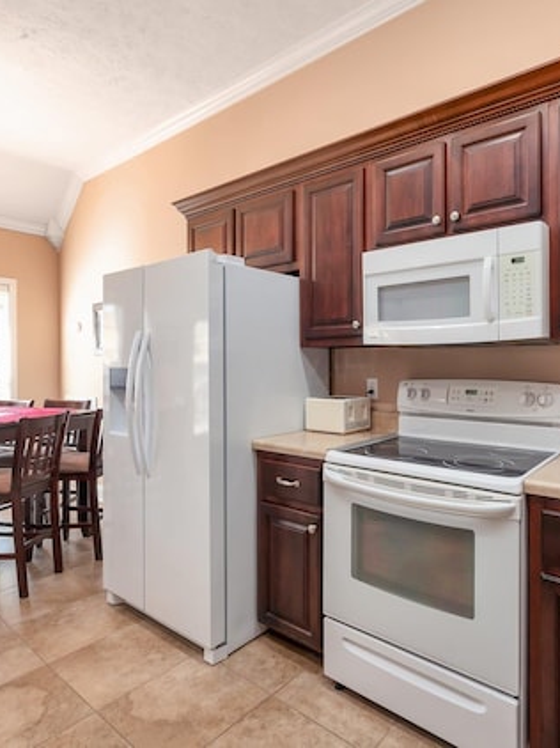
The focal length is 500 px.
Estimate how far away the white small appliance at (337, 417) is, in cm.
249.8
